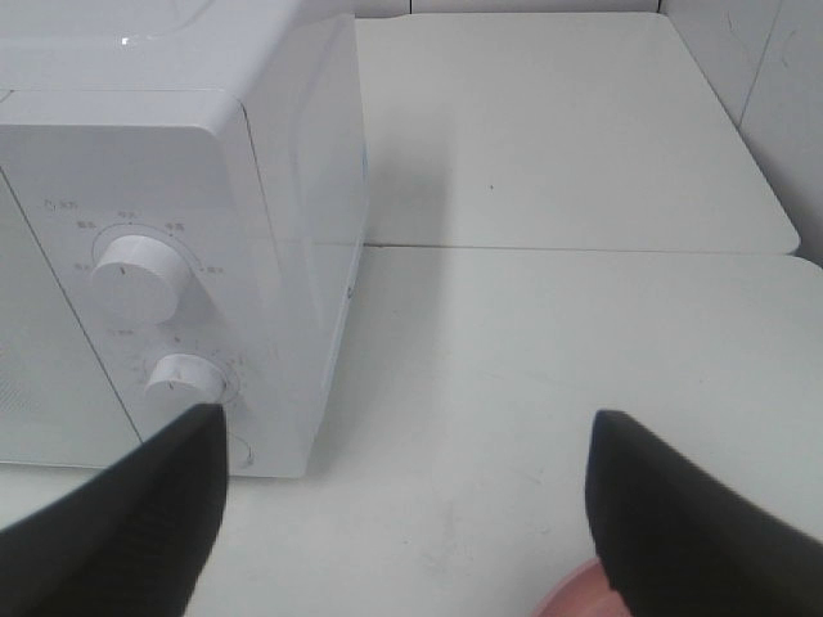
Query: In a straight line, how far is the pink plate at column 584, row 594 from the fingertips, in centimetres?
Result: 26.7 cm.
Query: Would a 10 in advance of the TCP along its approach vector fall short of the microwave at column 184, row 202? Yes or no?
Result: No.
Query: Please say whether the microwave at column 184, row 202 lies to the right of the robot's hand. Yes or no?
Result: No.
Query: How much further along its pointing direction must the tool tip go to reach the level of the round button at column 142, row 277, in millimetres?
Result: 154 mm.
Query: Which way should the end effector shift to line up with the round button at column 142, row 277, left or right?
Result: Left.
